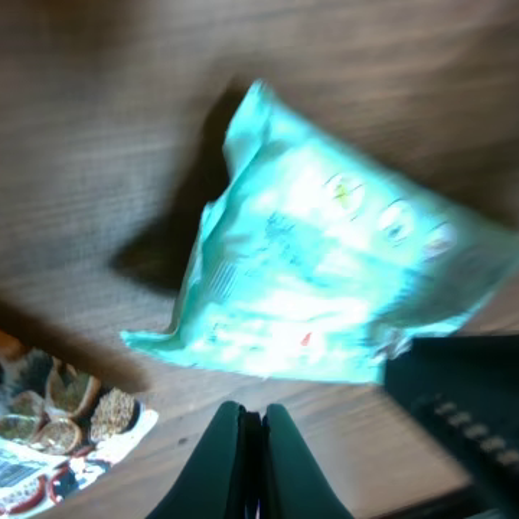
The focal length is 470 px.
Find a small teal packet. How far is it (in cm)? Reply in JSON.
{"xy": [343, 265], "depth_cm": 13.6}
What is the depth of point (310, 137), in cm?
11.7
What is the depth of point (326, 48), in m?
0.11
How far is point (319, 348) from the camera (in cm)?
15.2
